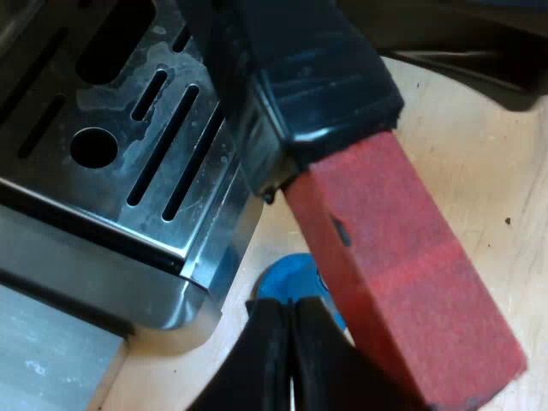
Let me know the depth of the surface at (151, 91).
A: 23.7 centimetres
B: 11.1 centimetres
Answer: A
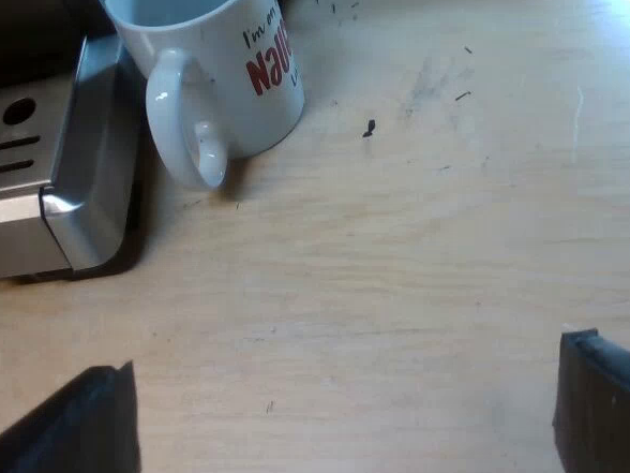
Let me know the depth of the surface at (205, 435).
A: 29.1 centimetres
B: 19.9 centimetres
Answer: A
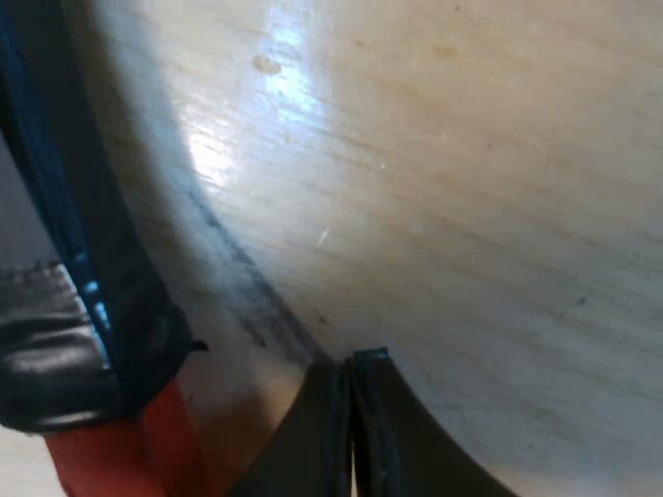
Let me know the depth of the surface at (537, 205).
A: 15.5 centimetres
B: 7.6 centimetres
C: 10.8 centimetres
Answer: C
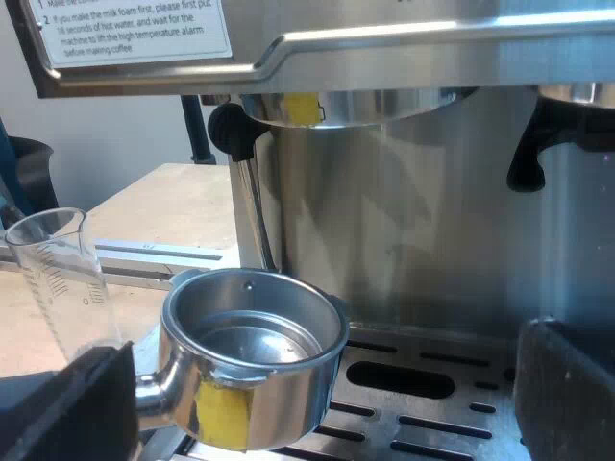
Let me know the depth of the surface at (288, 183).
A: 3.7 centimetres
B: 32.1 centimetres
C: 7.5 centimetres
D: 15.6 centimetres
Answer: B
